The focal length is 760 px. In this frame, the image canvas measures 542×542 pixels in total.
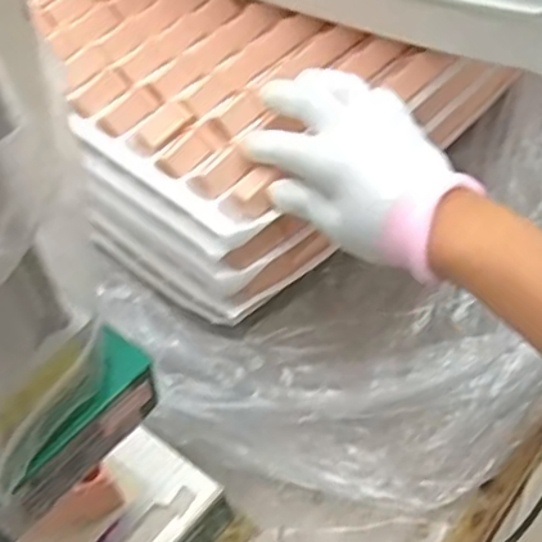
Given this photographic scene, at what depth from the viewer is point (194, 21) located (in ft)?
1.87

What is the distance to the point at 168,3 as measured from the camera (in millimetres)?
574

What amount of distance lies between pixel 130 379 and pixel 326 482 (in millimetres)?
193

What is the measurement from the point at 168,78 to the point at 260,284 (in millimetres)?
152

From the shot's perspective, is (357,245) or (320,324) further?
(320,324)

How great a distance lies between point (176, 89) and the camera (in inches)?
20.98

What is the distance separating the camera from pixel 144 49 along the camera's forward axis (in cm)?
55.3

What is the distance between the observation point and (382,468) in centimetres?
46.6

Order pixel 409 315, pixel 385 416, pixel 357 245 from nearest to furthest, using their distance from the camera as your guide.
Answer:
1. pixel 357 245
2. pixel 385 416
3. pixel 409 315

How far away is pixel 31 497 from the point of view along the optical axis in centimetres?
29.2

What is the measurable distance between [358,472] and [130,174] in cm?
23.7

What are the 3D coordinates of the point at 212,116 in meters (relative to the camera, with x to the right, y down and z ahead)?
(-0.037, -0.100, 0.509)

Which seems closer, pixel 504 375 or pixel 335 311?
pixel 504 375

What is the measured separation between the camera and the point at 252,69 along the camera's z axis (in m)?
0.54

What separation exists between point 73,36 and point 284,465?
0.34m

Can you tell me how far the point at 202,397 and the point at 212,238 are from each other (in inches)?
4.01

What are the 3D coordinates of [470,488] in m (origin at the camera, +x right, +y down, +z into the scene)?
(0.116, 0.126, 0.428)

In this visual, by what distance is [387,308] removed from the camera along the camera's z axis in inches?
22.22

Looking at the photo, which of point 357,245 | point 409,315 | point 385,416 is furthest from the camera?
point 409,315

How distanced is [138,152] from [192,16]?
0.13m

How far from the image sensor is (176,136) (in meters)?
0.51

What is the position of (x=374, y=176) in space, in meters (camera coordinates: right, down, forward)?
(0.056, -0.051, 0.412)

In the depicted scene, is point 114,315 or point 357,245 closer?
point 357,245
